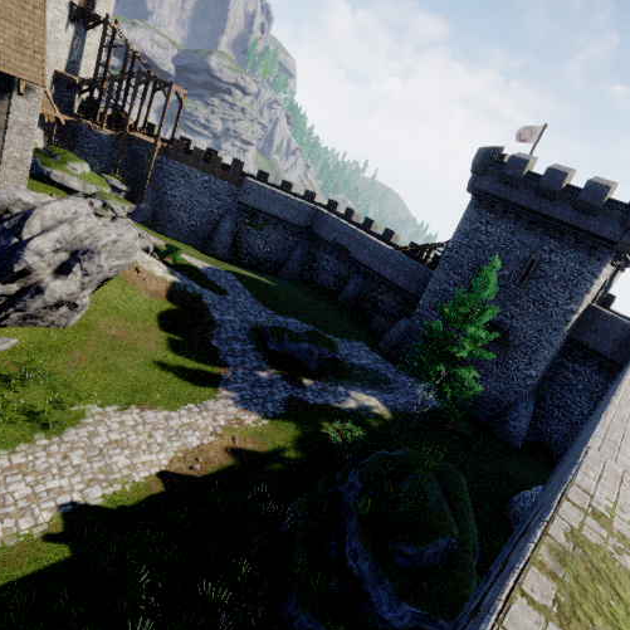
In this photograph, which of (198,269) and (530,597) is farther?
(198,269)

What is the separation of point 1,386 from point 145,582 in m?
8.75

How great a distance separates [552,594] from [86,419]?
1664cm

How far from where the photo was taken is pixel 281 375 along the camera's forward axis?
2319 cm

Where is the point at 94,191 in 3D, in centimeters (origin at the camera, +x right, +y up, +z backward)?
(-1359, 780, -2594)

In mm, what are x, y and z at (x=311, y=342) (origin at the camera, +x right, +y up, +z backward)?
(-112, -1591, -24709)

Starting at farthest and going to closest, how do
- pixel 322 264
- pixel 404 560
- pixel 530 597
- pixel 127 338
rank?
pixel 322 264 → pixel 127 338 → pixel 404 560 → pixel 530 597

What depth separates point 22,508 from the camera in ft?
40.6

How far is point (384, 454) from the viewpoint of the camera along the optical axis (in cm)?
1671

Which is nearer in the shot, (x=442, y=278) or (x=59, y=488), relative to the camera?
(x=59, y=488)

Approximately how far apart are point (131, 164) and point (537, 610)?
4726 centimetres

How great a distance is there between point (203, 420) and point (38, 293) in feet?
26.4

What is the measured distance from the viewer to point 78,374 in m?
17.4

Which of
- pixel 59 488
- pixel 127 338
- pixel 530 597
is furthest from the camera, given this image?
pixel 127 338

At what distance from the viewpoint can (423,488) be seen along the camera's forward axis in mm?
13889

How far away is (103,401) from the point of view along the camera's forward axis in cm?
1689

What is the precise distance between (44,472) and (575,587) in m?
15.1

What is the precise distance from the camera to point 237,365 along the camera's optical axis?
22.6 metres

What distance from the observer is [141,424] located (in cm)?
1660

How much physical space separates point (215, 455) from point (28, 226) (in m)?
11.1

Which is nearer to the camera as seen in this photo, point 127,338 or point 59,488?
point 59,488

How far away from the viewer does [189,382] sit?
2007cm

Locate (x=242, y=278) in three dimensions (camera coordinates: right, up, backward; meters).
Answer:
(-5.97, 3.20, -34.36)
